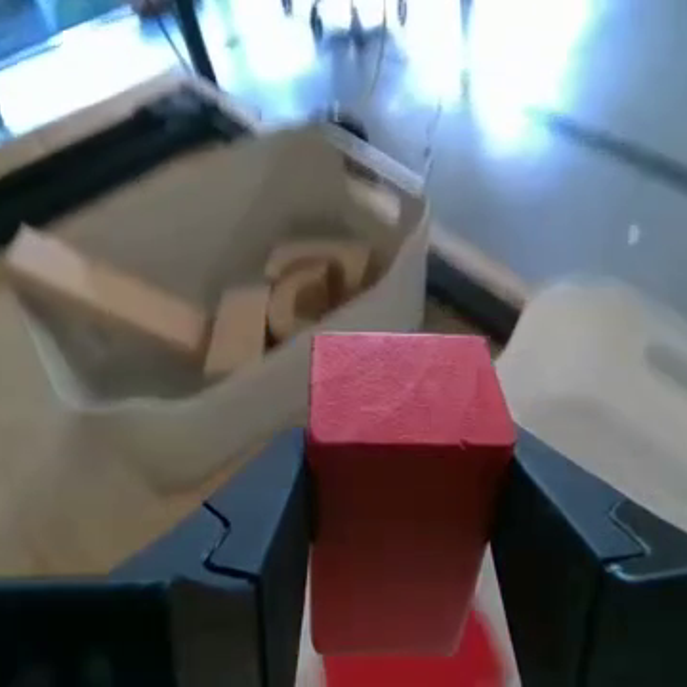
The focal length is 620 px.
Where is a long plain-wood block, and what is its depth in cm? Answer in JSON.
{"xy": [113, 296], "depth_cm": 33.7}
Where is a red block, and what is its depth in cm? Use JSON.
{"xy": [409, 436], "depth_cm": 8.5}
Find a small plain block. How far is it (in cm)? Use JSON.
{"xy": [239, 325], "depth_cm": 34.9}
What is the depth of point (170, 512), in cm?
31.1
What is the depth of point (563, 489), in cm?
7.9
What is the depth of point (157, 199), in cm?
36.9
